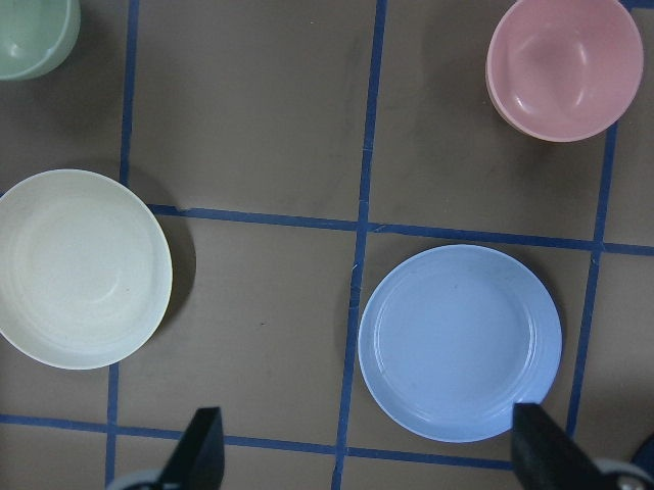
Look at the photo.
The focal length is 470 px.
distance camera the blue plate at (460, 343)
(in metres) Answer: Depth: 0.491 m.
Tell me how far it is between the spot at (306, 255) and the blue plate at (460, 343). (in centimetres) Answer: Estimated: 18.4 cm.
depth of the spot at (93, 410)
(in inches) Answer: About 19.9 in.
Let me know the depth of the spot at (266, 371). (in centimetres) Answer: About 49.9 cm from the camera.
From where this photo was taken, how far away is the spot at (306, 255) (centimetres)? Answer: 48.8 cm from the camera.
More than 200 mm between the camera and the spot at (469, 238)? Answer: Yes
